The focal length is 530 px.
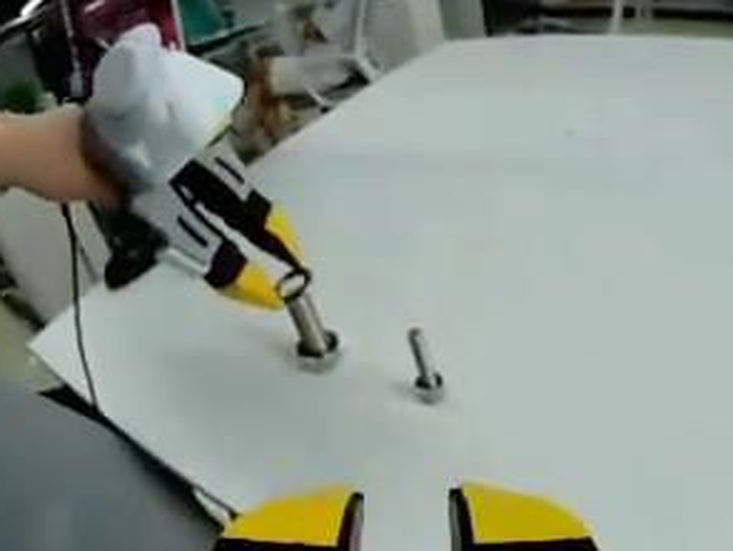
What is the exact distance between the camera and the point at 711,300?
0.355 meters

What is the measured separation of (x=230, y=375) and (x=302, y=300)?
0.111 m

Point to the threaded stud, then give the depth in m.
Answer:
(310, 330), 0.402 m

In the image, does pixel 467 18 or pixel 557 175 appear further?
pixel 467 18

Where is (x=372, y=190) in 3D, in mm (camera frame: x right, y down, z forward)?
(8, -107, 659)

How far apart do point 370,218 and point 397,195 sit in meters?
0.052

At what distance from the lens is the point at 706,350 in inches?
12.62

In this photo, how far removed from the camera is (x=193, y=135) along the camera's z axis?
261 mm

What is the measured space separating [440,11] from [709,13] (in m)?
2.556

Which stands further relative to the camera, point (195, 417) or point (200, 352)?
point (200, 352)

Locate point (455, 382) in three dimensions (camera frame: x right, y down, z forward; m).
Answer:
(0.063, 0.077, 0.371)

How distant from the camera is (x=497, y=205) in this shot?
1.817 ft

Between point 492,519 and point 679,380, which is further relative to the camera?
point 679,380

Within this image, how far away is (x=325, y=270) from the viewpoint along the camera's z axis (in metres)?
0.535

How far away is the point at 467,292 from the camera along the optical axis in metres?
0.448

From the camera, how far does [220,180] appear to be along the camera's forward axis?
0.354 m

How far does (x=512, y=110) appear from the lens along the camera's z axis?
2.549ft

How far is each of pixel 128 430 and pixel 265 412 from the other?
132mm
